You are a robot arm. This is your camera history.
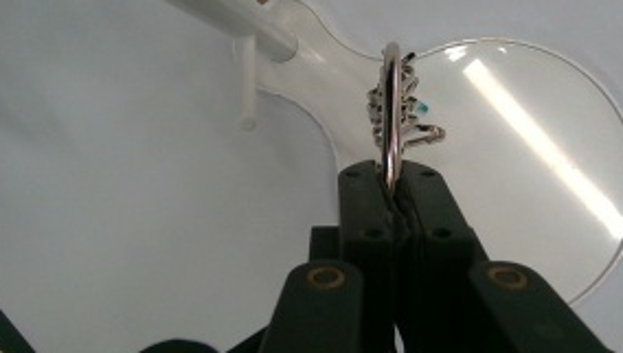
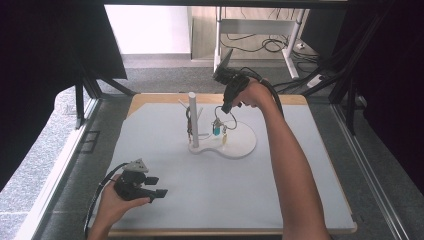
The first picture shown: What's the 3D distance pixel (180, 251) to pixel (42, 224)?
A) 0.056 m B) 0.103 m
B
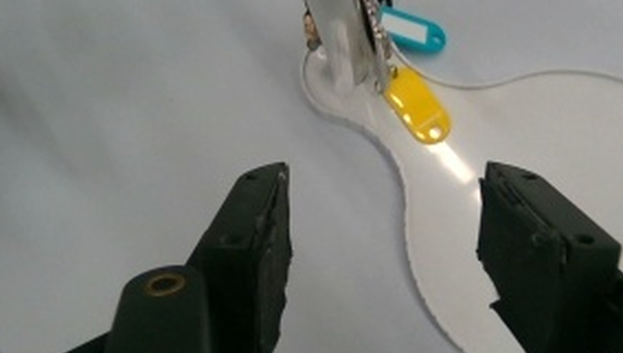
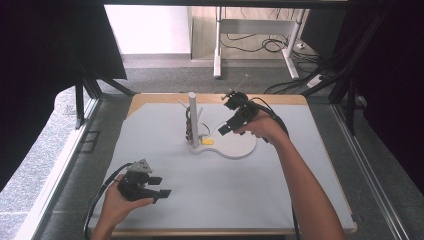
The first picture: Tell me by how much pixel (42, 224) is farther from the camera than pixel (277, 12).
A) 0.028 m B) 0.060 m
B
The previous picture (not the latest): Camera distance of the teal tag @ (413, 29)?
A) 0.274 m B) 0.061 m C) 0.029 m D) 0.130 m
A
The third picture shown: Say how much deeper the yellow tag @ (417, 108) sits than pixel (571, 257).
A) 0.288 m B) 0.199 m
B
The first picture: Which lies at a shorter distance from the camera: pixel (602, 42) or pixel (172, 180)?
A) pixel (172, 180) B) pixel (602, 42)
B
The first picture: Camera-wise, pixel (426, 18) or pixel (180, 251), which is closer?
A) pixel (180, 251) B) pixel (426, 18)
B
